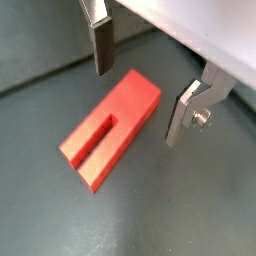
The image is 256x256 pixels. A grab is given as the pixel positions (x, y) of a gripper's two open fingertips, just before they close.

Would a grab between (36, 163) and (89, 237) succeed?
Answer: No

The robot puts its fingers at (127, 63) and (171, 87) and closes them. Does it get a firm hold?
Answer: No

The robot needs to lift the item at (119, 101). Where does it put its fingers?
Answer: [[94, 105], [140, 150]]

